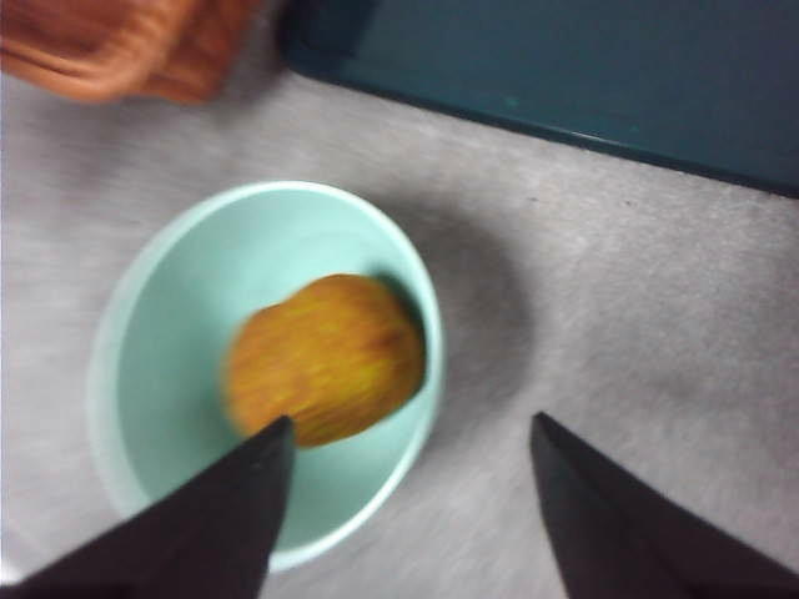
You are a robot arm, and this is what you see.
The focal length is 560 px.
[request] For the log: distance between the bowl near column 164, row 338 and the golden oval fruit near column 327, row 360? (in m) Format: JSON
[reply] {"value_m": 0.068}
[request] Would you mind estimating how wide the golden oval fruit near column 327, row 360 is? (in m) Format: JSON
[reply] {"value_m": 0.070}
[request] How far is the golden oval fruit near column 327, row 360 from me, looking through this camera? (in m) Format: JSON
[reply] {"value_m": 0.180}
